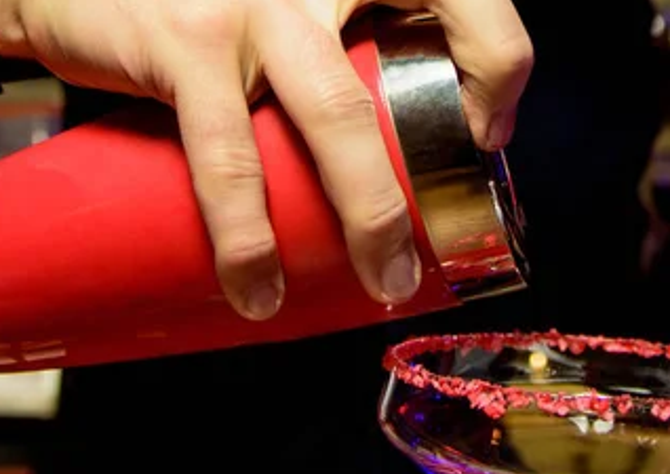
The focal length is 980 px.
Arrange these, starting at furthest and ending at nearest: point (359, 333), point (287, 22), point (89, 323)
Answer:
point (359, 333) → point (89, 323) → point (287, 22)

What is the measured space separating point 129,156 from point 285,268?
9cm

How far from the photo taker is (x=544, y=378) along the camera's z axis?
1.90 feet

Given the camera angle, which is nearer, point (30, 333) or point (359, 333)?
point (30, 333)

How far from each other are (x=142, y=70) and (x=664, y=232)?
1.92 meters

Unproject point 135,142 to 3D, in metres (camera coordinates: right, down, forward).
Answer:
(-0.09, -0.04, 0.48)

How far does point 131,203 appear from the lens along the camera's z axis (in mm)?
476

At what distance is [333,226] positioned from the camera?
0.45 meters

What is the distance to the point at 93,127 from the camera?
0.50 metres

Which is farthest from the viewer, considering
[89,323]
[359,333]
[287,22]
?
[359,333]

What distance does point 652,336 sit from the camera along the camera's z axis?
1.09m

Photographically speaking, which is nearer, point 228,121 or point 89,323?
point 228,121

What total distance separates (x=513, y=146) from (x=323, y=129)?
2.42 feet

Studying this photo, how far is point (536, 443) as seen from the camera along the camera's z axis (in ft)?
1.44

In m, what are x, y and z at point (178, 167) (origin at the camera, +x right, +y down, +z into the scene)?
(-0.07, -0.03, 0.47)

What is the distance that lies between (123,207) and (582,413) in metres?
0.23

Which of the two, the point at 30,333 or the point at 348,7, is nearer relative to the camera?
the point at 348,7

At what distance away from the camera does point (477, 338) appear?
548 millimetres

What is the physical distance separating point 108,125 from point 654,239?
6.27 ft

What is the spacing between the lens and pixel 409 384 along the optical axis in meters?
0.47

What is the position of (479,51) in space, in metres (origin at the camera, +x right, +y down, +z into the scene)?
(0.06, -0.08, 0.42)

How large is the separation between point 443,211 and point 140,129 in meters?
0.15

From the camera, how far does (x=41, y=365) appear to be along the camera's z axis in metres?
0.55
